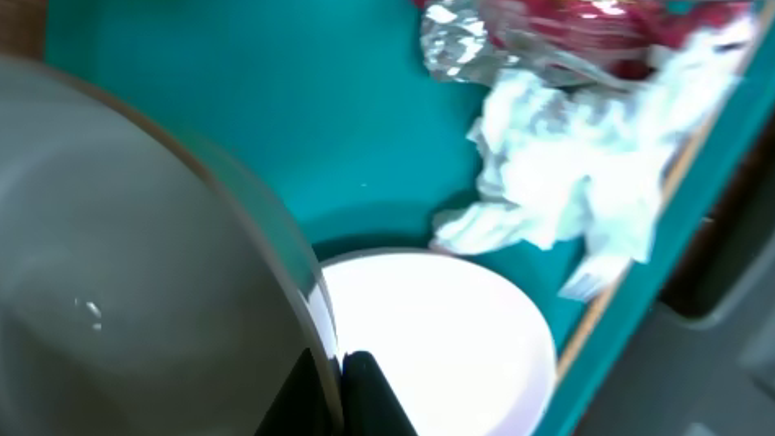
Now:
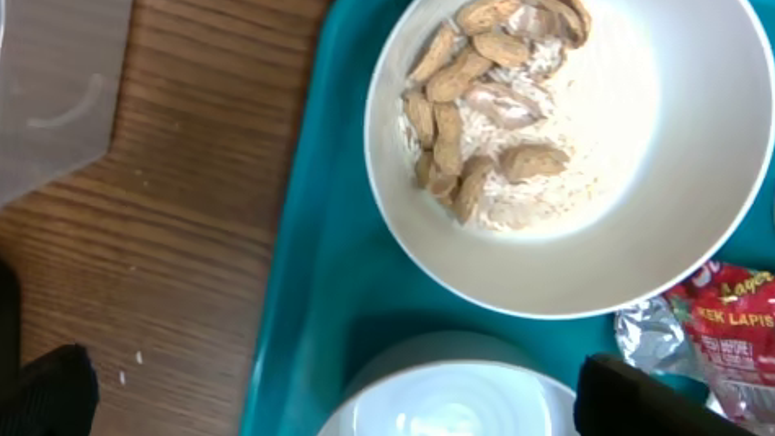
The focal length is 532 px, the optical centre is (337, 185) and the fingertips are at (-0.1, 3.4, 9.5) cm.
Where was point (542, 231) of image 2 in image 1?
out of view
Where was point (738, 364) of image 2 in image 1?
[513, 18]
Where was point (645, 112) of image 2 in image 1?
out of view
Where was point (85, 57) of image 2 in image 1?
out of view
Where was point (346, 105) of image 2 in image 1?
out of view
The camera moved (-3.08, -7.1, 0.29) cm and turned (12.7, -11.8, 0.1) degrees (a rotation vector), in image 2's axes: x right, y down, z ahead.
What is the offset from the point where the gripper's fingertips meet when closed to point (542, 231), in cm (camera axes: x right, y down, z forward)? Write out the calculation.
Match in image 1: out of view, so can't triangulate
Depth by eye ≈ 20.4 cm
Right of the camera = (x − centre x) × depth ÷ focal length = (542 − 337) × 20.4 ÷ 532 = 7.9 cm
Down from the camera = (y − centre y) × depth ÷ focal length = (231 − 185) × 20.4 ÷ 532 = 1.8 cm
Offset = (right, down, depth) − fingertips = (7.9, 1.8, 20.4) − (-0.1, 3.4, 9.5) = (8.0, -1.6, 10.9) cm
Between the fingers? no
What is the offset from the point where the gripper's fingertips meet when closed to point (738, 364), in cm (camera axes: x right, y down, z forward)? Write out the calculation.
Match in image 1: (513, 18)
Lens distortion: small
Corrected for the turn = (513, 18) rotated by (-12.7, 11.8, -0.1) degrees = (634, 131)
Parallax in y = 131 − 364 = -233 px
Pixels from centre = 131 − 185 = -54 px
Depth = (focal length × move down − pixels from centre × move ahead) ÷ parallax = (532 × (-7.1) − (-54) × 0.29) ÷ (-233) = (-3777.2 − (-15.66)) ÷ (-233) = -3761.54 ÷ (-233) = 16.1 cm
Right of the camera ≈ 12.3 cm
Down from the camera ≈ 5.5 cm
Offset = (right, down, depth) − fingertips = (12.3, 5.5, 16.1) − (-0.1, 3.4, 9.5) = (12.4, 2.1, 6.6) cm
Between the fingers? no
